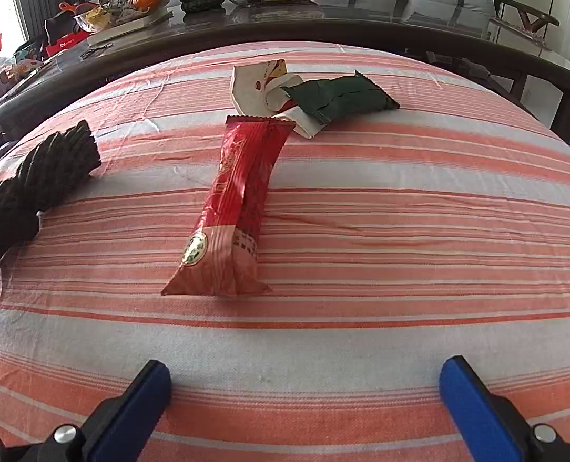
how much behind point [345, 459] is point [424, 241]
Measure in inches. Approx. 2.4 inches.
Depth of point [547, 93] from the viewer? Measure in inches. Approx. 62.9 inches.
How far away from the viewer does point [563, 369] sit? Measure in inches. Approx. 3.6 inches.
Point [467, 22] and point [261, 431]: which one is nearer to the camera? Point [261, 431].
